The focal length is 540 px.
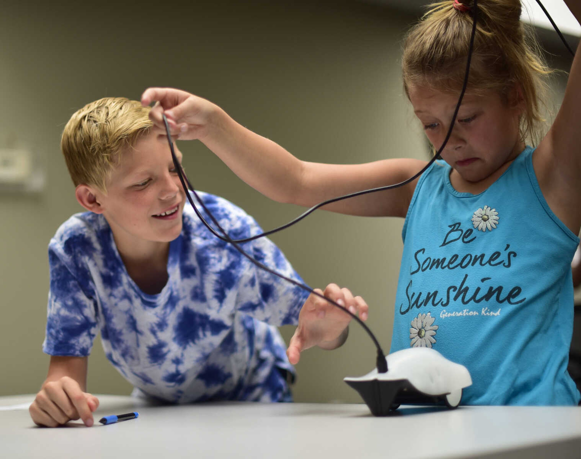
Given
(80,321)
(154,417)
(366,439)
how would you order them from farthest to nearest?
1. (80,321)
2. (154,417)
3. (366,439)

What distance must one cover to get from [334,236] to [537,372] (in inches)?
58.3

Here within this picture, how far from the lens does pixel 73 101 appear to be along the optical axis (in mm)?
1770

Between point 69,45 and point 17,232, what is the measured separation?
625 mm

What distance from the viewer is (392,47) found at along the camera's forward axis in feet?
7.01

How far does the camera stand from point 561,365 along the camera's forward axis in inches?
25.6

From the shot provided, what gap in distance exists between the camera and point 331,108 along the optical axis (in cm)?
209

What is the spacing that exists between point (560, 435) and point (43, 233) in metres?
1.69

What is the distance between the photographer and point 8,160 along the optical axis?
1692 millimetres

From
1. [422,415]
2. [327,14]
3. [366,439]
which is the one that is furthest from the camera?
[327,14]

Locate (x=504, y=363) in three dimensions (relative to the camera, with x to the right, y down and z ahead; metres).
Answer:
(0.26, 0.16, 0.66)

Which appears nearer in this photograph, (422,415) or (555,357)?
(422,415)

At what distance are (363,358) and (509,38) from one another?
1.56 meters

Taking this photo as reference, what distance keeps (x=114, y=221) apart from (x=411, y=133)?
5.04 feet

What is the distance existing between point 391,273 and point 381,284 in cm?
6

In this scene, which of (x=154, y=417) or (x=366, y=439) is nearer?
(x=366, y=439)

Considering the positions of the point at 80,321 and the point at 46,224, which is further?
the point at 46,224

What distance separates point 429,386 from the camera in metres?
0.51

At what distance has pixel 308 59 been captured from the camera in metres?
2.03

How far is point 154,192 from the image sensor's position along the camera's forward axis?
37.3 inches

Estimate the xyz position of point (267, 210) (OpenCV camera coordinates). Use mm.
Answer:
(-85, -70, 2021)

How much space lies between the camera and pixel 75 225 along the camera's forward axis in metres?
0.96

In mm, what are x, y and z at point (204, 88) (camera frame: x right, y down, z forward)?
(-303, -495, 1906)
